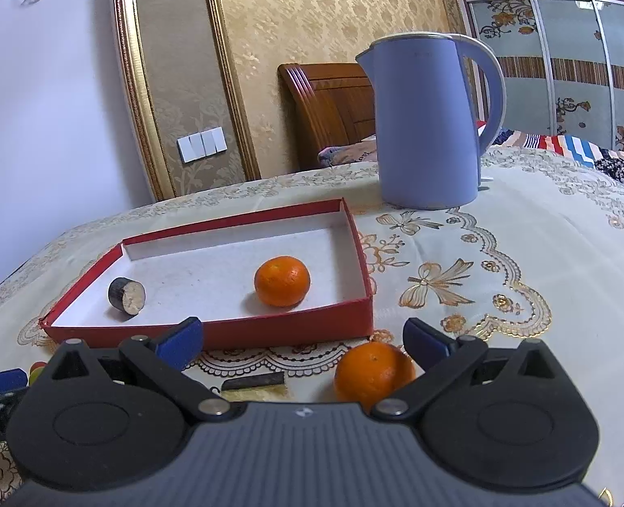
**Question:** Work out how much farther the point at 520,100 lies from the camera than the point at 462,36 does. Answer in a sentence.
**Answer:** Subtracting the depth of the point at 462,36 from that of the point at 520,100 gives 2.116 metres.

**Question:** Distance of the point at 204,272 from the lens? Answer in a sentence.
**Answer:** The range from the camera to the point at 204,272 is 0.318 metres.

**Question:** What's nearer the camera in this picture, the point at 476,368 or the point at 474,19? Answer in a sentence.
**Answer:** Between the point at 474,19 and the point at 476,368, the nearer to the camera turns out to be the point at 476,368.

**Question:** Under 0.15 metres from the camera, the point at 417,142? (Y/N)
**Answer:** N.

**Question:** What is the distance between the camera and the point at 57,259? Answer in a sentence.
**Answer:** The camera is separated from the point at 57,259 by 0.489 metres.

